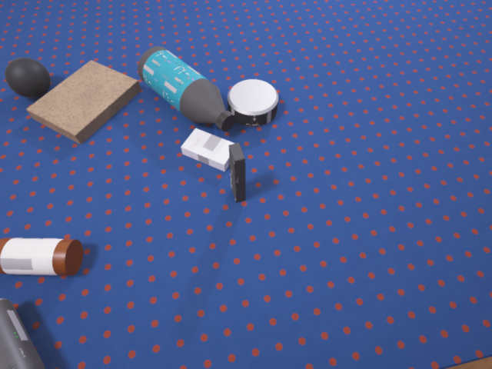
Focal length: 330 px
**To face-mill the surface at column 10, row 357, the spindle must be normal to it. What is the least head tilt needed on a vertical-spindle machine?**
32 degrees

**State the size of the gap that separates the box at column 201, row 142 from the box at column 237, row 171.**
3.1 centimetres

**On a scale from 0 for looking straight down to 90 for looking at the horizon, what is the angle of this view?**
33 degrees

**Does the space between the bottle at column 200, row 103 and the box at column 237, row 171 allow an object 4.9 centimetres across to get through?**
Yes

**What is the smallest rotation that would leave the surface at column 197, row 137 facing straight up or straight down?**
0 degrees

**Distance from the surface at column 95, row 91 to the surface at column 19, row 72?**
11.8 centimetres

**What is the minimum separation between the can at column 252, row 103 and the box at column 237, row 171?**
11.6 centimetres

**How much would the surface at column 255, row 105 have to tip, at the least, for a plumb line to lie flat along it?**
90 degrees

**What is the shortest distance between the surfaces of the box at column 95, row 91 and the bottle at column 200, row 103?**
0.6 centimetres

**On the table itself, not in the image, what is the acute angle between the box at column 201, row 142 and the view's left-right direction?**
27 degrees

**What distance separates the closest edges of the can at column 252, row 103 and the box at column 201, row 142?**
5.1 centimetres

